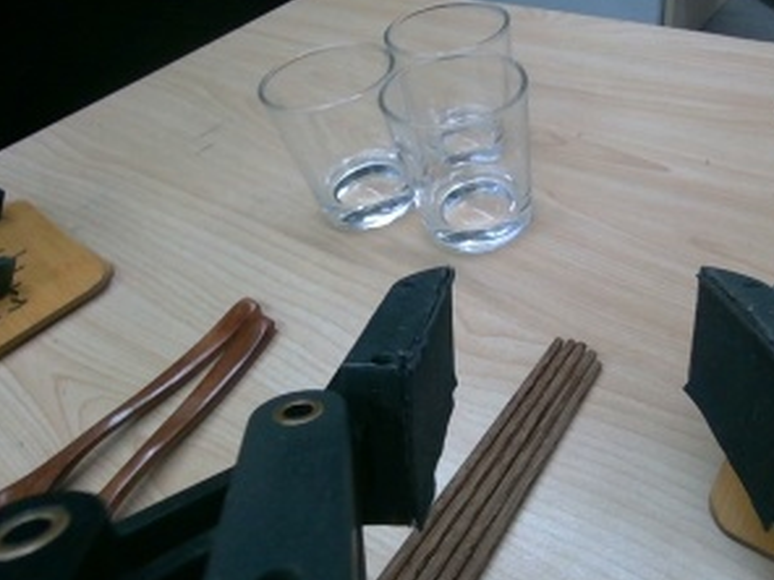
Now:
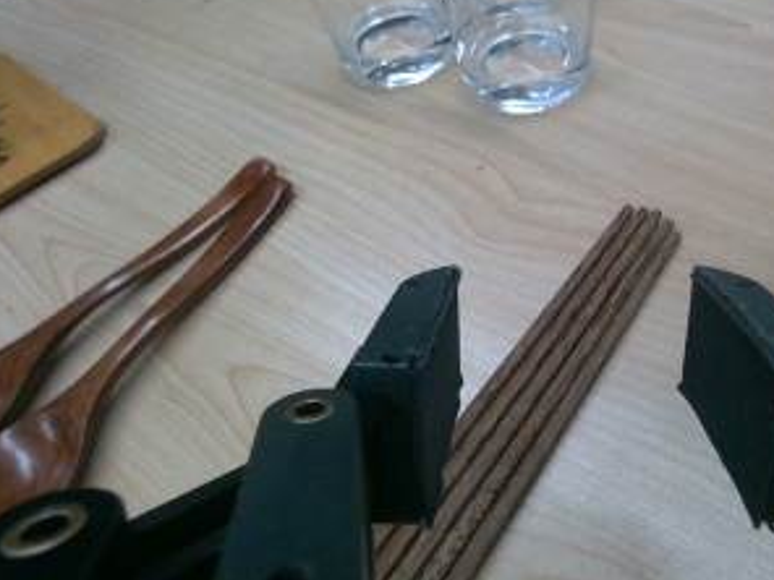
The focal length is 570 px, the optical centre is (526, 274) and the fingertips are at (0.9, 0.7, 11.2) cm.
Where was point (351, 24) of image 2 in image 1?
[329, 175]
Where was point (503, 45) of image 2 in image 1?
[460, 191]
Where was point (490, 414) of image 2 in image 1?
[435, 531]
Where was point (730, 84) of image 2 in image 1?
[650, 223]
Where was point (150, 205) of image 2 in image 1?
[150, 341]
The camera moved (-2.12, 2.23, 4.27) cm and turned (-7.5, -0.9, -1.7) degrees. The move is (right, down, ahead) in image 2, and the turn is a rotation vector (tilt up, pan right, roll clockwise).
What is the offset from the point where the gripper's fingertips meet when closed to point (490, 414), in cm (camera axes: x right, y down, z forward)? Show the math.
Match in image 1: (435, 531)
Lens distortion: small
With the camera's turn undone = (435, 531) rotated by (7.5, 0.9, 1.7) degrees = (442, 443)
Disparity in x = 442 - 490 = -48 px
Pixels from centre = 442 - 526 = -84 px
Depth = (focal length * move right - pixels from centre * move ahead) / disparity = (570 * (-2.12) - (-84) * 4.27) / (-48) = (-1208.4 - (-358.68)) / (-48) = -849.72 / (-48) = 17.7 cm
Right of the camera = (x - centre x) * depth / focal length = (490 - 526) * 17.7 / 570 = -1.1 cm
Down from the camera = (y - centre y) * depth / focal length = (414 - 274) * 17.7 / 570 = 4.3 cm
From the fingertips = (right, down, depth) - fingertips = (-1.1, 4.3, 17.7) - (0.9, 0.7, 11.2) = (-2.0, 3.6, 6.5) cm
Would closing now pinch that exact spot? no
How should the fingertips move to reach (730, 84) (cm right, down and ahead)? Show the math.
Match in image 1: (650, 223)
Lens distortion: small
With the camera's turn undone = (650, 223) rotated by (7.5, 0.9, 1.7) degrees = (665, 150)
Disparity in y = 150 - 84 = 66 px
Pixels from centre = 150 - 274 = -124 px
Depth = (focal length * move down - pixels from centre * move ahead) / disparity = (570 * 2.23 - (-124) * 4.27) / 66 = (1271.1 - (-529.48)) / 66 = 1800.58 / 66 = 27.3 cm
Right of the camera = (x - centre x) * depth / focal length = (730 - 526) * 27.3 / 570 = 9.8 cm
Down from the camera = (y - centre y) * depth / focal length = (84 - 274) * 27.3 / 570 = -9.1 cm
From the fingertips = (right, down, depth) - fingertips = (9.8, -9.1, 27.3) - (0.9, 0.7, 11.2) = (8.9, -9.8, 16.1) cm
Would closing now pinch that exact spot? no
